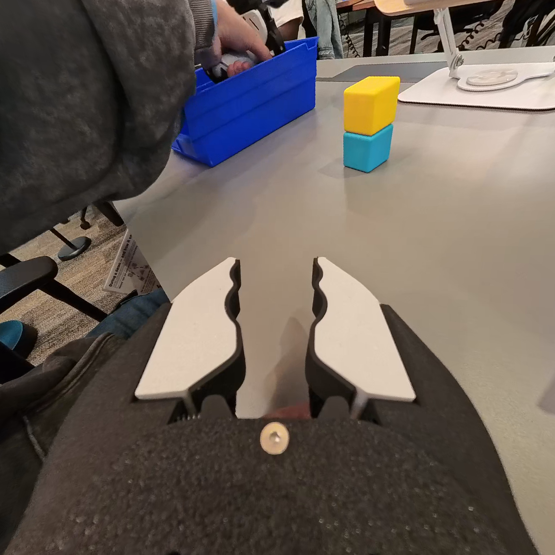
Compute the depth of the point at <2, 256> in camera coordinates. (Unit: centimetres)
63.2 cm

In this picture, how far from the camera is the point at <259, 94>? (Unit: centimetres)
38.7 cm

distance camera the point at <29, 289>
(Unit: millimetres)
336 mm

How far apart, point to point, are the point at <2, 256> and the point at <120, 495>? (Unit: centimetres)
93.5 cm

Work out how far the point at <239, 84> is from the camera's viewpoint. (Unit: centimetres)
35.7 cm

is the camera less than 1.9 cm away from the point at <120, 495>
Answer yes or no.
no

